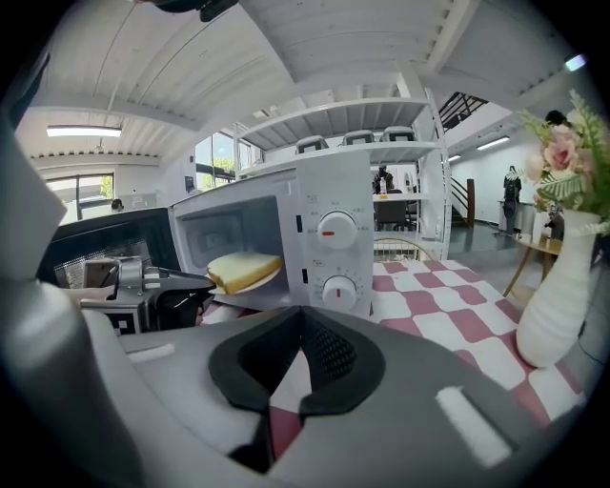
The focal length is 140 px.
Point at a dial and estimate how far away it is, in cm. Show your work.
Location: (337, 231)
Edges: (320, 222), (355, 239)
Span in pixels = √((355 − 320)² + (239 − 222)²) = 39 px
Real span ≈ 3.6 cm
Distance from the camera = focal length × real span ÷ span in pixels = 140 × 3.6 ÷ 39 = 12.9 cm
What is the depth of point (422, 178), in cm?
124.0
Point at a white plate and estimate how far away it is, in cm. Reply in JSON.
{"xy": [216, 292], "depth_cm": 18.4}
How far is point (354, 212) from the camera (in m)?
0.139
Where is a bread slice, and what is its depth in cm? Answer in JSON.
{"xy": [233, 272], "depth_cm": 20.9}
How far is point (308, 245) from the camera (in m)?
0.162
